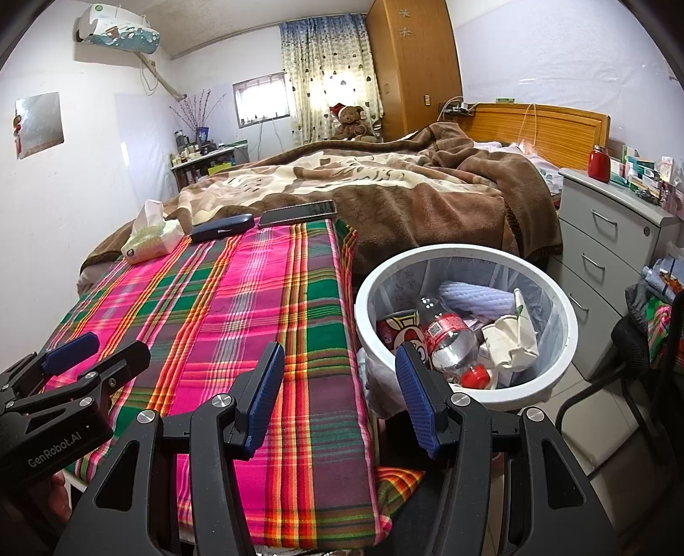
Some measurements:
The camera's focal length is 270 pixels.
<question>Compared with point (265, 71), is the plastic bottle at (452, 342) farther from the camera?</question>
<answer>no</answer>
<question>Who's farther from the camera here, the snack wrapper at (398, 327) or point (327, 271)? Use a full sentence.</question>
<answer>Of the snack wrapper at (398, 327) and point (327, 271), the one farther from the camera is point (327, 271).</answer>
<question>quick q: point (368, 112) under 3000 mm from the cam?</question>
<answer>yes</answer>
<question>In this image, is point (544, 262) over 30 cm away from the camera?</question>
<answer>yes</answer>
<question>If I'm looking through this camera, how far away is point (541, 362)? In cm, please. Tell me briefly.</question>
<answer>Point (541, 362) appears at a camera distance of 22.2 cm.</answer>
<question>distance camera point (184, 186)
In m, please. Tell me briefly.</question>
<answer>The camera sees point (184, 186) at a depth of 2.232 m.</answer>
